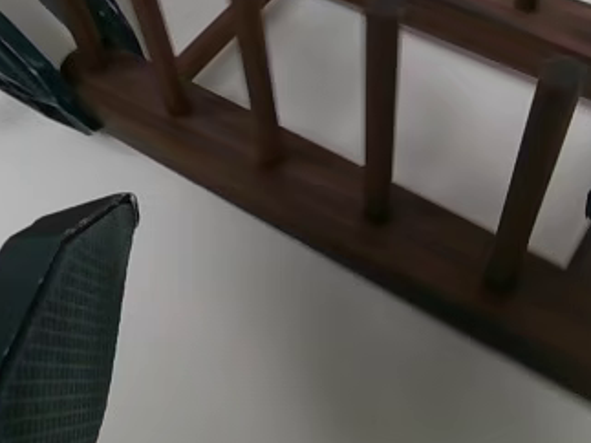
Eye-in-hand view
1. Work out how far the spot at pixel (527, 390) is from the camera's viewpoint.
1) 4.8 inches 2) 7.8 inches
2)
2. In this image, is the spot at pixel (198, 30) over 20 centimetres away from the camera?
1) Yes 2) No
1)
